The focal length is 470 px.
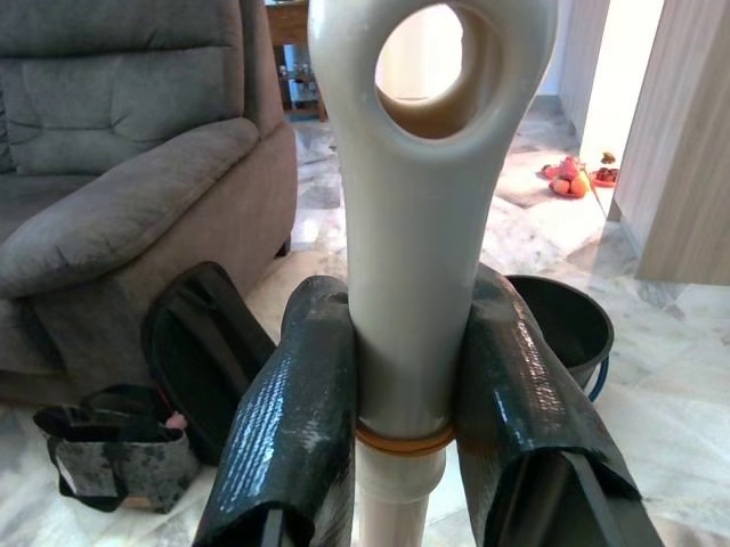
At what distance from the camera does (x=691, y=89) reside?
1.114 m

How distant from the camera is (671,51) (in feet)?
4.149

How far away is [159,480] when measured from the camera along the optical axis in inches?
34.05

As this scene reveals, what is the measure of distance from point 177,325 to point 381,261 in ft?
2.835

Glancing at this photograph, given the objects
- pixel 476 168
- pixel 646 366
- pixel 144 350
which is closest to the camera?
pixel 476 168

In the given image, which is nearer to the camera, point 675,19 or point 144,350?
point 144,350

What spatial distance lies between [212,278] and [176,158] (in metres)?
0.262

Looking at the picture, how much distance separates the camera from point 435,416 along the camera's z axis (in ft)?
0.281

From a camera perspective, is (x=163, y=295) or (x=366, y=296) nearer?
(x=366, y=296)

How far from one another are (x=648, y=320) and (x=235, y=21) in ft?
4.289

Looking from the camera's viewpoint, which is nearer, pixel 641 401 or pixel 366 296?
pixel 366 296

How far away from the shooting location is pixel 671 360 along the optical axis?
110.5cm

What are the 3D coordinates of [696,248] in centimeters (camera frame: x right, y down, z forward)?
(91.1, -5.9, 128.5)

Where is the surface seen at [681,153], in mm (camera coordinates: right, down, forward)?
(783, -293, 1157)

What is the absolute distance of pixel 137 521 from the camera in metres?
0.876

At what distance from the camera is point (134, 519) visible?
881mm

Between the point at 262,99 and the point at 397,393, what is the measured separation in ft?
4.330

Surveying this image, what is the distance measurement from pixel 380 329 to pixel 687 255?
4.999 feet

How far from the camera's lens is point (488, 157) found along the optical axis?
0.061 meters

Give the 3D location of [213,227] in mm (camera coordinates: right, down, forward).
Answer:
(-335, -93, 1005)

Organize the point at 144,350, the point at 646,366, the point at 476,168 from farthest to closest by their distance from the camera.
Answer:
the point at 646,366 > the point at 144,350 > the point at 476,168

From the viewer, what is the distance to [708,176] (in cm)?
116.7
